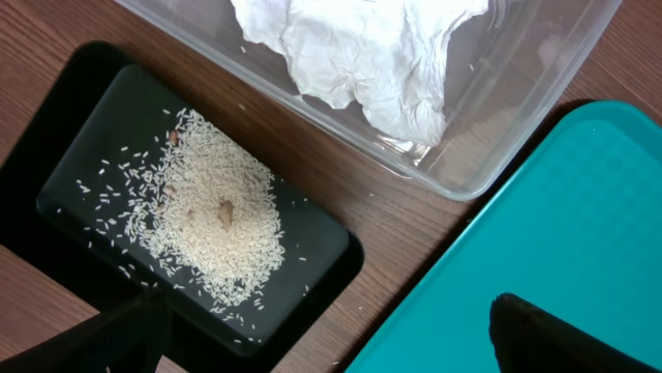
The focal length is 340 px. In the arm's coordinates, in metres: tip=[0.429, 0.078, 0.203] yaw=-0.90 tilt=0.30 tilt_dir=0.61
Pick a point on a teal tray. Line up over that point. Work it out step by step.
Teal tray: pixel (560, 244)
Where the gripper would land: (328, 190)
Gap right in the picture ≈ 0.214 m
Gap up in the picture ≈ -0.049 m
Picture right, in the arm's axes = (cos(yaw), sin(yaw)) = (cos(-0.90), sin(-0.90)) = (0.622, -0.783)
Picture up, in the arm's axes = (-sin(yaw), cos(yaw)) = (0.783, 0.622)
Move = gap right × picture right + gap up × picture up = 0.214 × (0.622, -0.783) + (-0.049) × (0.783, 0.622) = (0.095, -0.198) m
Goal = tip + move = (0.429, 0.078) + (0.095, -0.198) = (0.524, -0.120) m
Distance to move = √(0.095² + (-0.198)²) = 0.220 m
Lined up already (within 0.02 m)? 0.220 ≥ 0.02, so no
